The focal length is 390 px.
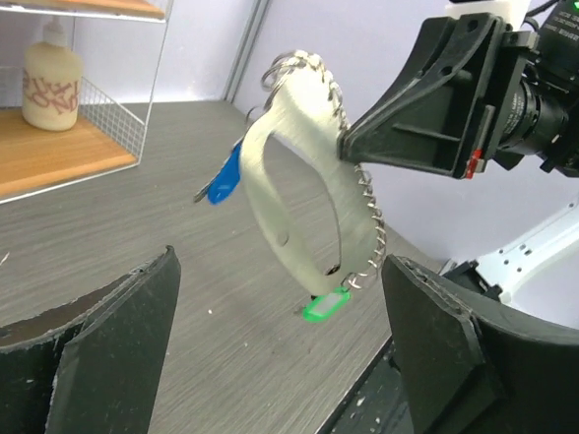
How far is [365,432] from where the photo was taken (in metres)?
0.444

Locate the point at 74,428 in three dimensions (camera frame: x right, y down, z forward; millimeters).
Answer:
(-42, 41, 74)

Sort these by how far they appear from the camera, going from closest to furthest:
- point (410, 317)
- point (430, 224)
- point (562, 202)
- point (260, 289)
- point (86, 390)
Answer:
point (86, 390)
point (410, 317)
point (260, 289)
point (562, 202)
point (430, 224)

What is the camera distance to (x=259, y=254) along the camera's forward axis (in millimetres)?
616

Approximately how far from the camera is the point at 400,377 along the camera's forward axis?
532 millimetres

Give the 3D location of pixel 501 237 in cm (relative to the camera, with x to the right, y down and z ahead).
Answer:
(43.5, 4.2, 78.4)

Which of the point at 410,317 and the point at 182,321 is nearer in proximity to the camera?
the point at 410,317

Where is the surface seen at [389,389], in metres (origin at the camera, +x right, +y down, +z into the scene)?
(0.133, 0.229, 0.508)

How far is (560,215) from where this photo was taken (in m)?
0.513

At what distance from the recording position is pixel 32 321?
0.083 metres

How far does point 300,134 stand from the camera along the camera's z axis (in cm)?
21.1

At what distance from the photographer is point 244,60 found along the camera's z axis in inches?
40.15

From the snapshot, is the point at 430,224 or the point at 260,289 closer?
the point at 260,289

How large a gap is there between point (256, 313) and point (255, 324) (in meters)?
0.018

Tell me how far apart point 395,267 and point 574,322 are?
83.7 cm

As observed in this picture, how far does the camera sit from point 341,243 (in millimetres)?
250

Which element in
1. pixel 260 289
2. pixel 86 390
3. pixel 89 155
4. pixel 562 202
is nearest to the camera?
pixel 86 390

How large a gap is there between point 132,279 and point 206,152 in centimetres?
71.4

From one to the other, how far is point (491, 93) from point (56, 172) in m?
0.556

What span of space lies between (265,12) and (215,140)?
0.372m

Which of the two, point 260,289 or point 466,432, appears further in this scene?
point 260,289

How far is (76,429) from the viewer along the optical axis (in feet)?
0.247

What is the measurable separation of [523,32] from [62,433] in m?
0.282
